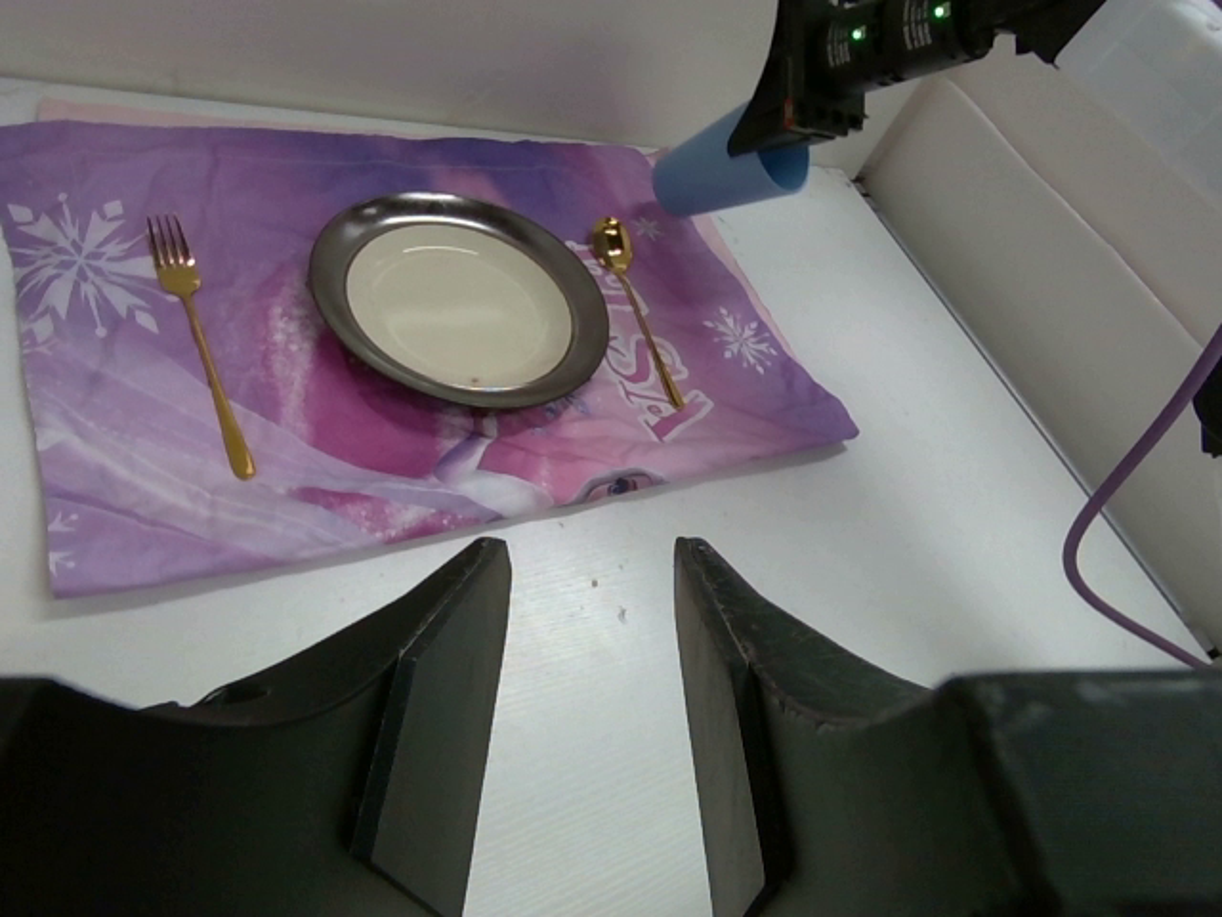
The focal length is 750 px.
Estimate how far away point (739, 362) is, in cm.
66.5
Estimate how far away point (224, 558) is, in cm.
39.7
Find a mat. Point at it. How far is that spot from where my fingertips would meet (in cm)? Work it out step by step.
Where the fingertips would meet: at (587, 551), depth ≈ 14.9 cm
Mat: at (115, 461), depth ≈ 41.4 cm
Forward = object depth − fingertip depth = 41.4 − 14.9 = 26.5 cm
Right of the fingertips ≈ -27.5 cm
Down from the fingertips ≈ -2.1 cm
Distance = √(forward² + right² + down²) = √(26.5² + (-27.5)² + (-2.1)²) = 38.2 cm
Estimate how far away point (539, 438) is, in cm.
52.8
